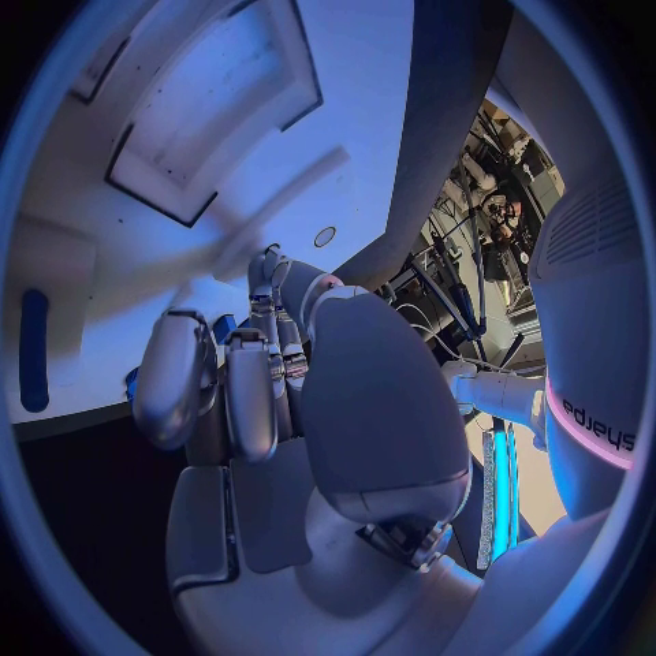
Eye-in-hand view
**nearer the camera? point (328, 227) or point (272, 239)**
Point (272, 239).

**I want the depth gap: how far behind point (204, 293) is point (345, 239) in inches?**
3in.

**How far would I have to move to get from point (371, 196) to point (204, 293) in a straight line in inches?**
6in.

